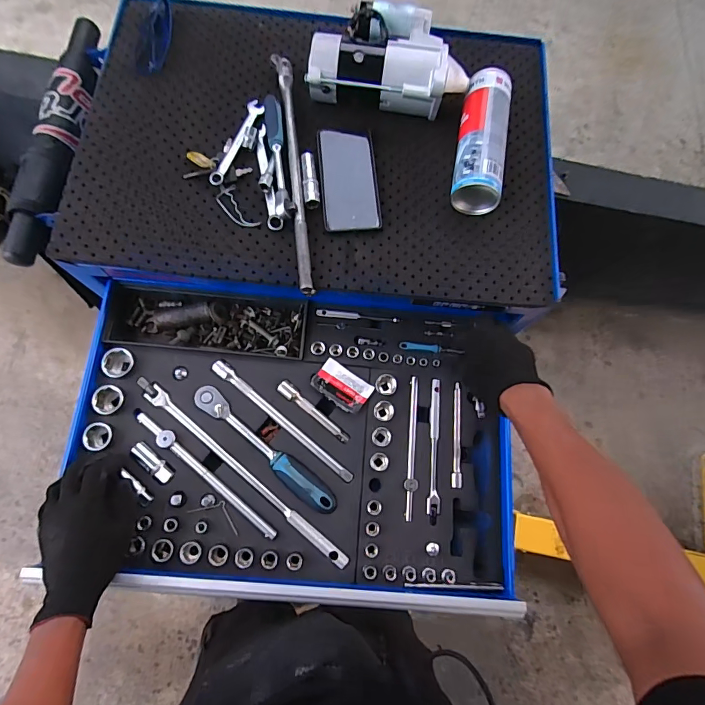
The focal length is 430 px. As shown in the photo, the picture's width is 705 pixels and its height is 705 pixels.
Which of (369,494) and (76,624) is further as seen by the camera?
(369,494)

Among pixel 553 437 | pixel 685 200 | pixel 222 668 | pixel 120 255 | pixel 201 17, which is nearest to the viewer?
pixel 553 437

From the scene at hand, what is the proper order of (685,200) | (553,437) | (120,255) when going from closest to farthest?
(553,437) → (120,255) → (685,200)

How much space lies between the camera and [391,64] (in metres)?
0.584

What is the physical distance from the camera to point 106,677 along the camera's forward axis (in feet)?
4.032

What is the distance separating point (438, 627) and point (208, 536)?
985 millimetres

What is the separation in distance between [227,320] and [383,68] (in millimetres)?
422

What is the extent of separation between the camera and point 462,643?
1218 millimetres

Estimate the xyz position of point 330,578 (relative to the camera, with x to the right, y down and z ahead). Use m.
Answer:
(-0.029, 0.290, 0.547)

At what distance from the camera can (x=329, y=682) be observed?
430 millimetres

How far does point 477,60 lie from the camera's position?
2.304 feet

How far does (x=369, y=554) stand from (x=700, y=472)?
157.7 cm

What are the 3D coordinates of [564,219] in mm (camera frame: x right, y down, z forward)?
(722, -454, 1447)

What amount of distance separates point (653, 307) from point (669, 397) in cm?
33.8

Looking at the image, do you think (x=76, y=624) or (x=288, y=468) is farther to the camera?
(x=288, y=468)

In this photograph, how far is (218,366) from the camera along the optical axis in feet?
2.016

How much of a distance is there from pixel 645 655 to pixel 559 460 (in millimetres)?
153

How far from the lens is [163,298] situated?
0.662m

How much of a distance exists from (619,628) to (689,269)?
4.984 feet

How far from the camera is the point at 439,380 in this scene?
0.626 metres

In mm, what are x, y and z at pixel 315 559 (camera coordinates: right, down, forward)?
(-48, 269, 552)

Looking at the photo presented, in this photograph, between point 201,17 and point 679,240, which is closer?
point 201,17

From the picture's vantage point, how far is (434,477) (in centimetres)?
59.5
